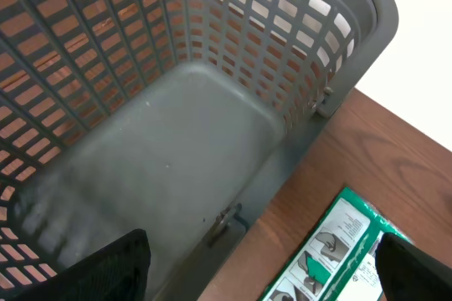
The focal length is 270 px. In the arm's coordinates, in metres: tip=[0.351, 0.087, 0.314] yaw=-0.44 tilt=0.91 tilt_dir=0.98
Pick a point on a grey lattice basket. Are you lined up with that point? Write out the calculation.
Grey lattice basket: pixel (84, 50)
Spot straight below the gripper: (221, 271)
Offset right in the image ≈ -0.183 m
Offset up in the image ≈ 0.231 m
Image right, in the arm's axes = (cos(yaw), sin(yaw)) = (cos(-0.44), sin(-0.44)) = (0.905, -0.426)
Image up, in the arm's axes = (-sin(yaw), cos(yaw)) = (0.426, 0.905)
Move = offset right × image right + offset up × image up = -0.183 × (0.905, -0.426) + 0.231 × (0.426, 0.905) = (-0.067, 0.287) m
Target = tip + move = (0.351, 0.087) + (-0.067, 0.287) = (0.284, 0.374) m
Distance to move = √((-0.067)² + 0.287²) = 0.295 m
Lined up (within 0.02 m)? 0.295 ≥ 0.02, so no
